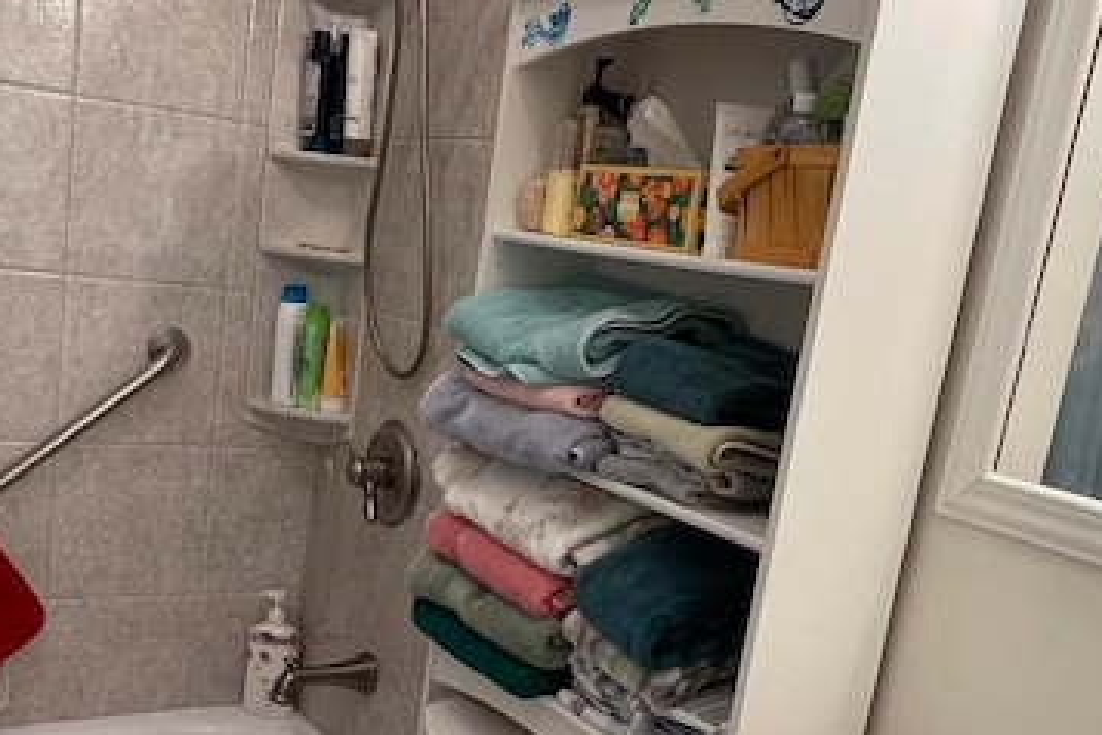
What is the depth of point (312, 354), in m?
2.201
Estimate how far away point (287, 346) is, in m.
2.205
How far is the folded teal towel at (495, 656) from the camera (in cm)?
144.9
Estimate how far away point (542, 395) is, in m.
1.318
